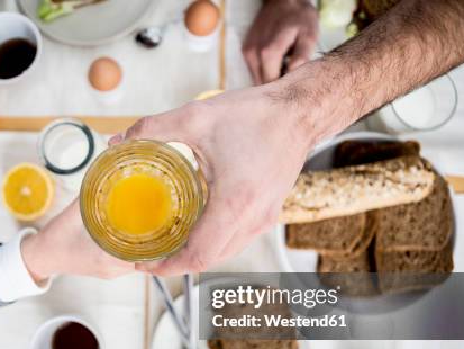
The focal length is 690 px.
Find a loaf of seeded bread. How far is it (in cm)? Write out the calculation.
Position in the image: (357, 189)
Edge pixels: (283, 205), (433, 173)
Span in pixels = sqrt((433 - 283)^2 + (205 - 173)^2) = 153 px
True span: about 18.0 cm
Depth = focal length * true span / span in pixels = 690 * 18.0 / 153 = 81.2 cm
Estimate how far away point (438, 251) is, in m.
0.821
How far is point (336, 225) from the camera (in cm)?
84.1
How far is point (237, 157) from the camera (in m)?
0.665
